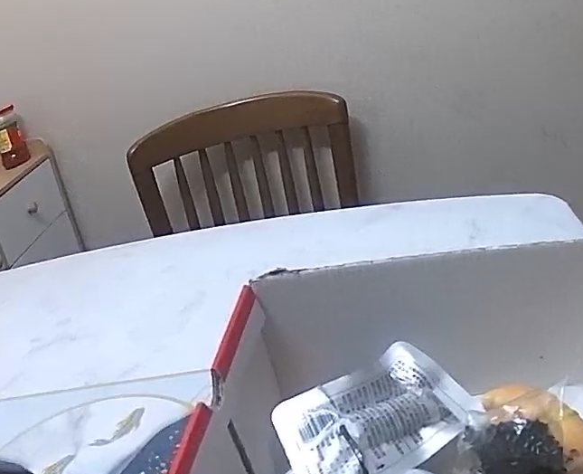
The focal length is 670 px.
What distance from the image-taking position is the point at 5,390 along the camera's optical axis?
61.4 centimetres

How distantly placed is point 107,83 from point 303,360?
115.3cm

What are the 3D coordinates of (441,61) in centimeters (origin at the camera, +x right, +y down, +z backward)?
(28.7, -36.1, -131.4)

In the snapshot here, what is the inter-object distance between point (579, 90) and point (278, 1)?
2.085 feet

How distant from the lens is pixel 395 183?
4.713 feet

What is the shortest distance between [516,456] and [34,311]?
2.032 feet

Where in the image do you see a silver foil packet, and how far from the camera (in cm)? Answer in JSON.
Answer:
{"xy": [371, 425], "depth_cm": 33.9}

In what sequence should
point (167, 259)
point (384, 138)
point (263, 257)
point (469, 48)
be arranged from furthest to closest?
point (384, 138)
point (469, 48)
point (167, 259)
point (263, 257)

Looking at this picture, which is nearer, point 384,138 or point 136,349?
point 136,349

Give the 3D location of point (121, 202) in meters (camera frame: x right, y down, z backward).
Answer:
(-0.397, -0.091, -1.543)

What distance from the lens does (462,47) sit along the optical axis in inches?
51.04

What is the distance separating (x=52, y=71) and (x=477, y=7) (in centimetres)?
90.9

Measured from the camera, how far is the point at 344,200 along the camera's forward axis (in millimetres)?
1397

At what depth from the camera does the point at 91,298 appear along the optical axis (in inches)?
29.27

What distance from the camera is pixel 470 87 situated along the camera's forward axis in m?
1.326

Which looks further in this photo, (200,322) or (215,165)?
(215,165)

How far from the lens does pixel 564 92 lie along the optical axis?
1.296 metres

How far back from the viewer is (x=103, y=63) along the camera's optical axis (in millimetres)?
1410
